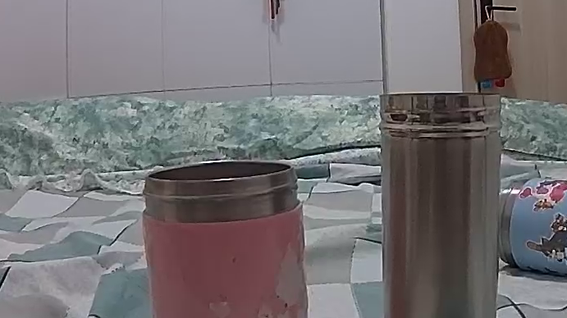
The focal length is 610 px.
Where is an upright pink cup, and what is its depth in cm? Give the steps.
Pixel: (226, 279)
Edge pixels: (149, 286), (305, 278)
Size in pixels = sqrt((305 - 149)^2 + (286 - 278)^2) = 156 px
Physical size ≈ 7.7 cm
Depth = focal length * physical size / size in pixels = 610 * 7.7 / 156 = 30.1 cm
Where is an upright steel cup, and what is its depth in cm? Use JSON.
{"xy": [439, 238], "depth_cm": 29.4}
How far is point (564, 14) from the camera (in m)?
2.326
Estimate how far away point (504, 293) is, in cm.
43.8
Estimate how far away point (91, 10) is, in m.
2.340
